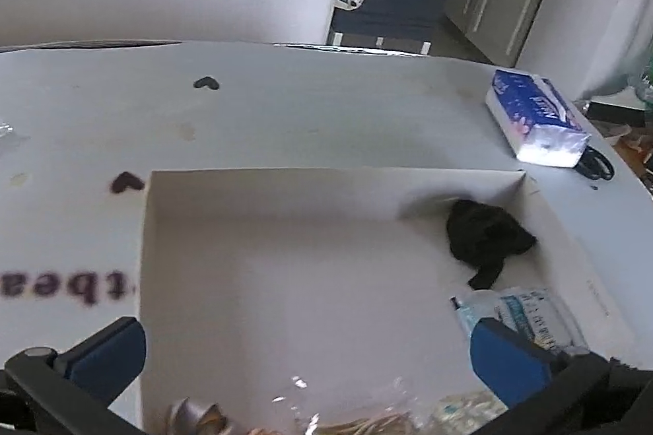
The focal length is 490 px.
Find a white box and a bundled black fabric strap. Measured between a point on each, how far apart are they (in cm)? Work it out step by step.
White box: at (325, 278), depth ≈ 35.2 cm
Bundled black fabric strap: at (482, 233), depth ≈ 37.0 cm
Difference across the image ≈ 12.8 cm
Depth difference = 37.0 − 35.2 = 1.8 cm
Total distance = √(difference across the image² + depth difference²) = √(12.8² + 1.8²) = 12.9 cm
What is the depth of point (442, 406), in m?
0.254
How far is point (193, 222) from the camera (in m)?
0.365
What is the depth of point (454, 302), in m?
0.349
